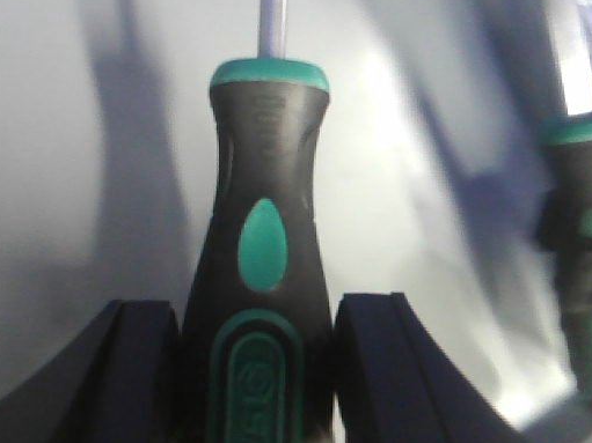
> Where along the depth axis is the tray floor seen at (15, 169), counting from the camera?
Approximately 14.2 centimetres
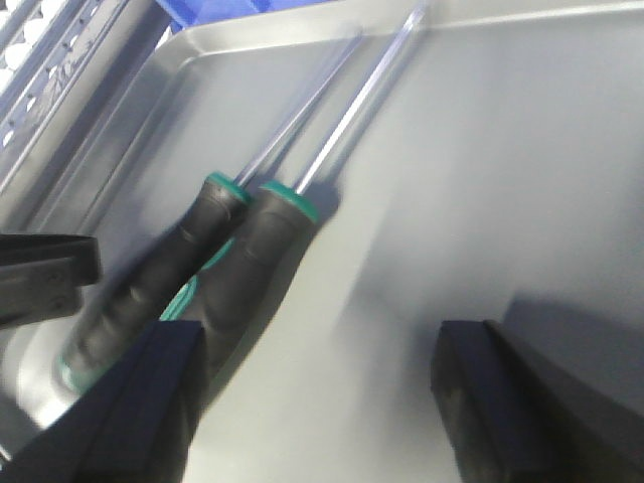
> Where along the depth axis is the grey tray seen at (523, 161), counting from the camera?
Approximately 18.0 centimetres
